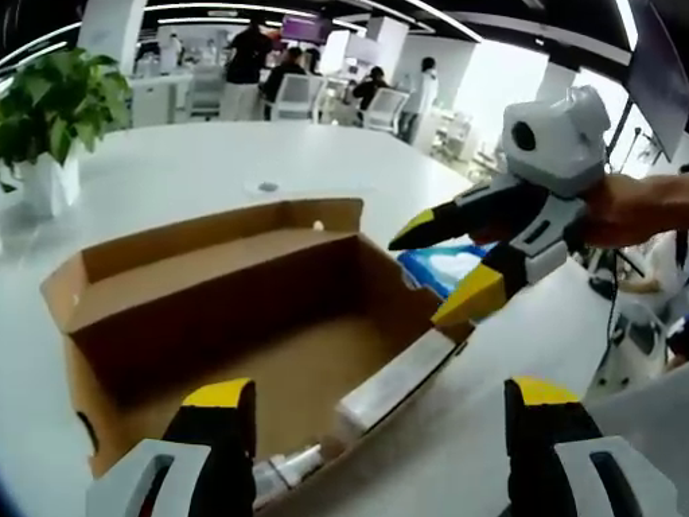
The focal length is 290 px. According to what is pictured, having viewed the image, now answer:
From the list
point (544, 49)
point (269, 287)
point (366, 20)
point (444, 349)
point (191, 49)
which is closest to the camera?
point (444, 349)

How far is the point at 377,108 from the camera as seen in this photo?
2.795 metres

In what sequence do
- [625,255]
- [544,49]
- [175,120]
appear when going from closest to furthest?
1. [625,255]
2. [175,120]
3. [544,49]

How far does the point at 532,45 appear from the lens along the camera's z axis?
301.5 cm

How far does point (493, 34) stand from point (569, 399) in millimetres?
5924

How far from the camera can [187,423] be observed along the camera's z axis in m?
0.070

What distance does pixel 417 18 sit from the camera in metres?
4.233

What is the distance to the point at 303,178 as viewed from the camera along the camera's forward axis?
1.961 ft

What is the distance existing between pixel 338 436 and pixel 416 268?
22.9 cm

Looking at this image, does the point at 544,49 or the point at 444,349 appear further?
the point at 544,49

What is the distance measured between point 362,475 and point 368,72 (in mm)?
4421

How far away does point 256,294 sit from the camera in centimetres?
24.0

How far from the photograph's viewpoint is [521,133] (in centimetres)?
15.8

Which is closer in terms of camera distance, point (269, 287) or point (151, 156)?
point (269, 287)

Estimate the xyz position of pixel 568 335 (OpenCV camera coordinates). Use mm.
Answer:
(366, 132, 352)

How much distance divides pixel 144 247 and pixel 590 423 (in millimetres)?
392

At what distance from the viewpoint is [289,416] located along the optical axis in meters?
0.210

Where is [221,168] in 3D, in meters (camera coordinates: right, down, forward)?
(-0.275, -0.192, 0.563)

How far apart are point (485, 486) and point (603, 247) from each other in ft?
0.797

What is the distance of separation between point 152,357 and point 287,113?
8.827ft

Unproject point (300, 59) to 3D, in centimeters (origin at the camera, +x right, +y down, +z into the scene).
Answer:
(-50.8, -197.5, 233.8)

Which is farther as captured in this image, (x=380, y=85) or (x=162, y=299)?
(x=380, y=85)

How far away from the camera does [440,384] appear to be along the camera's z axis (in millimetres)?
266
